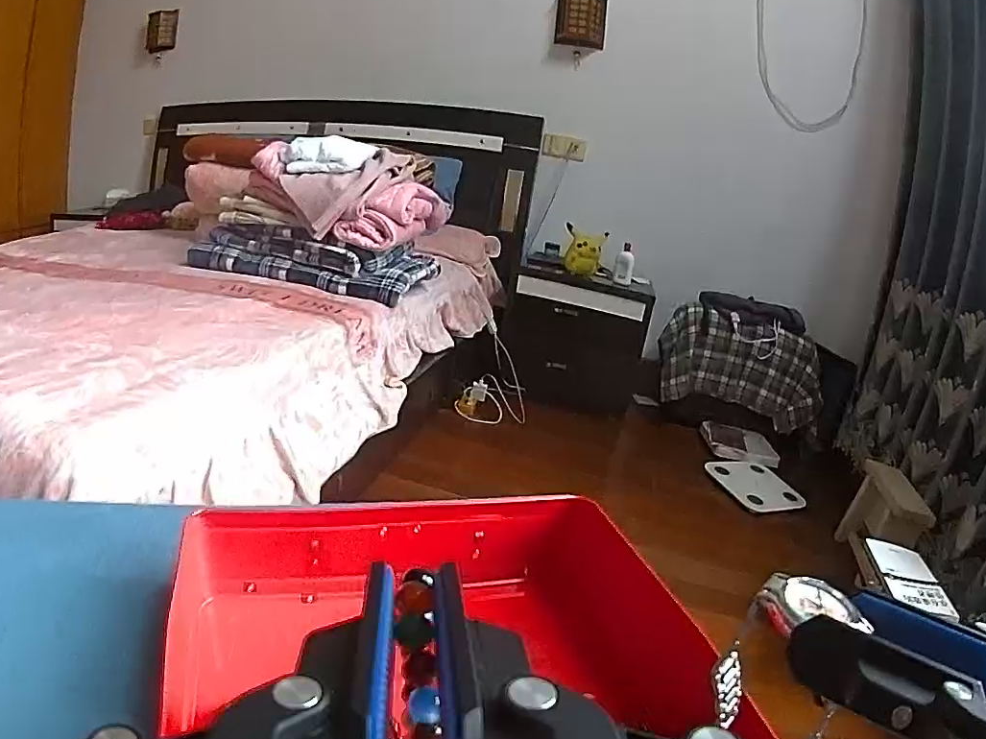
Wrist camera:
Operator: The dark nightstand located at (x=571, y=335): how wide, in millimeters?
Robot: 493 millimeters
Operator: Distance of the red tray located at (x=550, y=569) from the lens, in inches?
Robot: 14.7 inches
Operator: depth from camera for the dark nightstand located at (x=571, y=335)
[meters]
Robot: 1.939 meters
